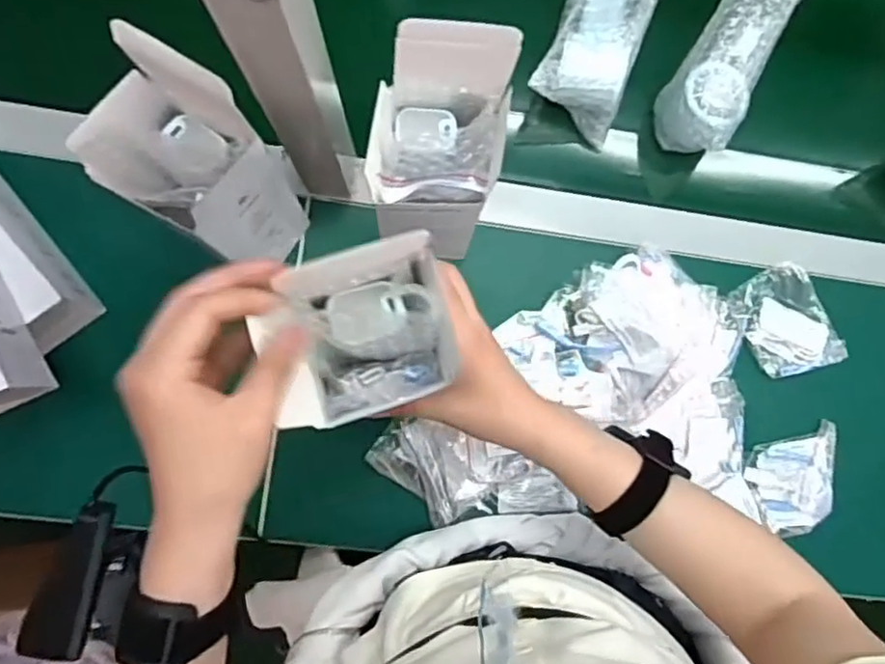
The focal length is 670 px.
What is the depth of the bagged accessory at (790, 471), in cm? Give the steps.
Edges: (831, 422), (778, 535)
Physical span ≈ 11.7 cm
Apparent span = √((831 - 778)² + (535 - 422)²) = 125 px
Distance from the camera = focal length × physical span / apparent span = 670 × 11.7 / 125 = 62.7 cm
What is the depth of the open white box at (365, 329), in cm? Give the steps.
Edges: (257, 353), (444, 299)
Physical span ≈ 10.5 cm
Apparent span = √((444 - 257)² + (353 - 299)²) = 195 px
Distance from the camera = focal length × physical span / apparent span = 670 × 10.5 / 195 = 36.1 cm
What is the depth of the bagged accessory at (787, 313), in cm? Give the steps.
Edges: (759, 272), (811, 371)
Physical span ≈ 10.6 cm
Apparent span = √((811 - 759)² + (371 - 272)²) = 112 px
Distance from the camera = focal length × physical span / apparent span = 670 × 10.6 / 112 = 63.4 cm
